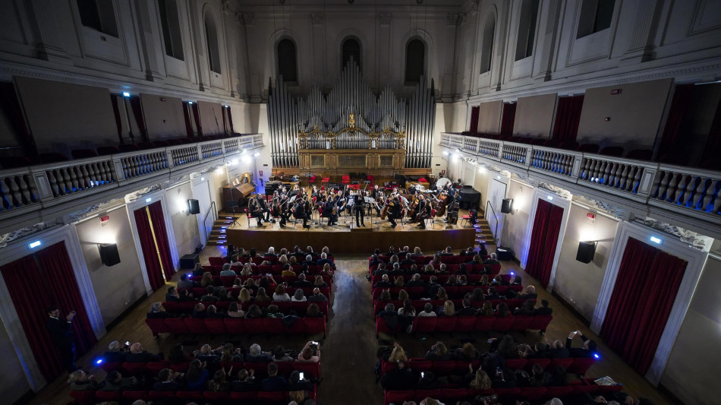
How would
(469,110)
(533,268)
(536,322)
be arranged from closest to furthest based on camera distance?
(536,322), (533,268), (469,110)

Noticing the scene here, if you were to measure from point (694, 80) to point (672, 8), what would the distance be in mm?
1855

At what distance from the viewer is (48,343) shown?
21.0 feet

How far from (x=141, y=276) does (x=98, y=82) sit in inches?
234

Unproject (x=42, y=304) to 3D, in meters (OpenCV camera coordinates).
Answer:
(-6.95, 2.22, 6.34)

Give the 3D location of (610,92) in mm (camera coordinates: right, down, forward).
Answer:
(6782, -2984, 7875)

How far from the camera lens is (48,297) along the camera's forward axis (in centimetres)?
649

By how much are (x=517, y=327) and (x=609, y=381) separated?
2.14 m

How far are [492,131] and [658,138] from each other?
27.1ft

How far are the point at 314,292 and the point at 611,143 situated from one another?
902 cm

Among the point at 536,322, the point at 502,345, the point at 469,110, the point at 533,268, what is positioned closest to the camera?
the point at 502,345

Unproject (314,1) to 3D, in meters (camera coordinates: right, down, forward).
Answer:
(-2.95, -12.88, 18.67)

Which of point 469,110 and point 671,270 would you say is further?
point 469,110

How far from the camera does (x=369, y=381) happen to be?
250 inches

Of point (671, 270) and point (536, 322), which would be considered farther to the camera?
point (536, 322)

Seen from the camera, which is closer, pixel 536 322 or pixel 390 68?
pixel 536 322

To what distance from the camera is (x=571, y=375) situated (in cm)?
658

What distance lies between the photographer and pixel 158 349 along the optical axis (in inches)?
290

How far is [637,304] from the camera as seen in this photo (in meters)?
6.85

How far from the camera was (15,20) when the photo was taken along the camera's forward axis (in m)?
6.30

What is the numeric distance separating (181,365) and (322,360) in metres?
2.93

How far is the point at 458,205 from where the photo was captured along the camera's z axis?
1426cm

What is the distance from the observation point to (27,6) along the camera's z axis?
21.5 feet
